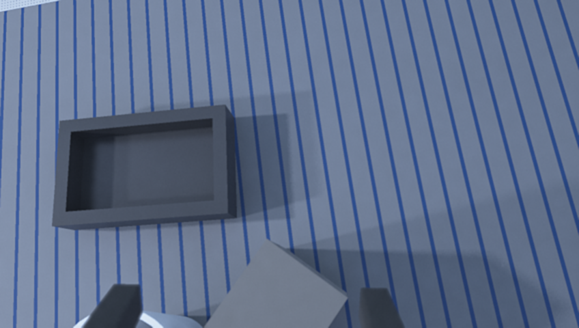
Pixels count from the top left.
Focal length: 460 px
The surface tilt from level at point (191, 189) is 0°.
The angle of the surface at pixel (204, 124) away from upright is 1°.
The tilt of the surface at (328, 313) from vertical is 90°.
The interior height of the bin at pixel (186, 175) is 17 millimeters.
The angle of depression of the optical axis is 75°.
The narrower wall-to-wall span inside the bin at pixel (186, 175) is 54 millimeters.
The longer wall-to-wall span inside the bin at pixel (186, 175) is 98 millimeters.
